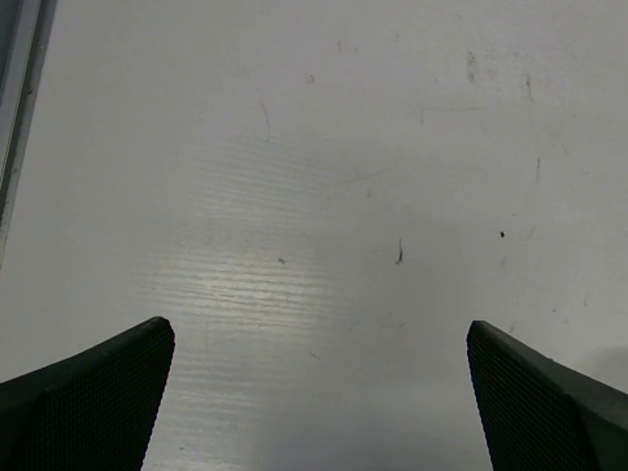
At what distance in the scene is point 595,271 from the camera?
1.001 feet

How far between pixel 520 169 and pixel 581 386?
249 millimetres

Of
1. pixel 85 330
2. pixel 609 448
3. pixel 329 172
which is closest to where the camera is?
pixel 609 448

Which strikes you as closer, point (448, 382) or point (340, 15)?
point (448, 382)

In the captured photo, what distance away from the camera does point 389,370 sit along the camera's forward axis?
0.283 m

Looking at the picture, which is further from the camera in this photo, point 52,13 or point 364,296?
point 52,13

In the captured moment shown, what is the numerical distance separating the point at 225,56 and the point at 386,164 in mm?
119

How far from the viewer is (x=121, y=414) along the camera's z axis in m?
0.115

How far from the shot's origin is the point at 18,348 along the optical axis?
274 millimetres

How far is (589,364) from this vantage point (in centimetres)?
29.1

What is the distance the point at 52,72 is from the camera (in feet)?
1.028

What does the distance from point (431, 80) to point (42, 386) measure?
0.968ft

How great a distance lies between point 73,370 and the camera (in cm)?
10.2

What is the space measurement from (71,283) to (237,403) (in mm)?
112

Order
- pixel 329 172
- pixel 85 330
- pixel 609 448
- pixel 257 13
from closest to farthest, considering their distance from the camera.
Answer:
1. pixel 609 448
2. pixel 85 330
3. pixel 329 172
4. pixel 257 13

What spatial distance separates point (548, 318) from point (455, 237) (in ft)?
0.241

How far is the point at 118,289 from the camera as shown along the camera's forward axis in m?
0.285

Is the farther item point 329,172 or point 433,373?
point 329,172

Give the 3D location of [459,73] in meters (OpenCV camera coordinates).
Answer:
(0.094, -0.104, 0.332)

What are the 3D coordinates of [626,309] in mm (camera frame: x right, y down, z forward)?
(191, 45, 301)

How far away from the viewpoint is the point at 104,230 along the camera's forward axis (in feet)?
0.960

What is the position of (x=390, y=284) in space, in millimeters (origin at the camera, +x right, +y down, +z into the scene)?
(45, 29, 295)

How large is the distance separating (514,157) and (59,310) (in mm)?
282
